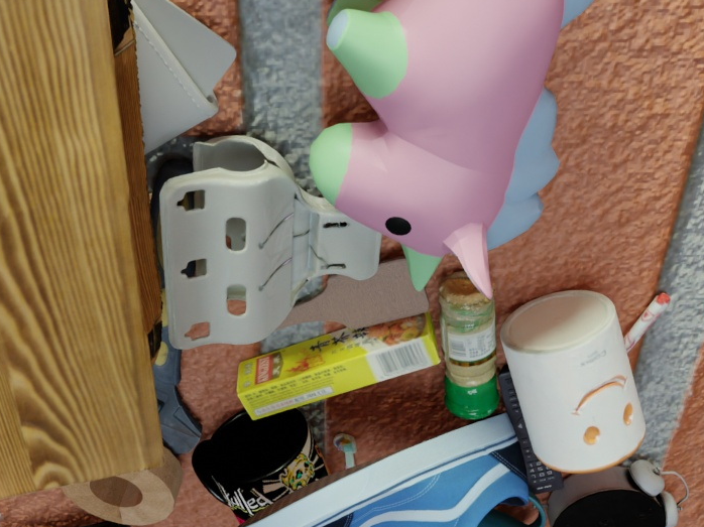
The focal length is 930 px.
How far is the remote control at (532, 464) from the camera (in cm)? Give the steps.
Edge pixels: (499, 371), (558, 489)
Real size parallel to the image plane: about 10.5 cm
Size in pixels = sqrt((558 - 499)^2 + (489 - 371)^2) = 132 px
Depth = focal length * real size / size in pixels = 930 * 10.5 / 132 = 74.0 cm
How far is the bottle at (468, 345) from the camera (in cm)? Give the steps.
Edge pixels: (465, 272), (470, 420)
Real size parallel to the image plane: about 10.7 cm
Size in pixels = sqrt((470 - 465)^2 + (420 - 272)^2) = 148 px
Depth = focal length * real size / size in pixels = 930 * 10.7 / 148 = 67.2 cm
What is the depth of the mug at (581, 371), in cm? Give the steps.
Edge pixels: (547, 294), (600, 471)
Real size parallel to the image plane: about 13.1 cm
Size in pixels = sqrt((600 - 547)^2 + (471 - 294)^2) = 185 px
Depth = focal length * real size / size in pixels = 930 * 13.1 / 185 = 65.9 cm
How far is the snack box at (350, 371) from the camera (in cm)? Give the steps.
Edge pixels: (237, 394), (435, 333)
Real size parallel to the image plane: about 15.1 cm
Size in pixels = sqrt((435 - 237)^2 + (394 - 333)^2) = 207 px
Depth = focal length * real size / size in pixels = 930 * 15.1 / 207 = 67.8 cm
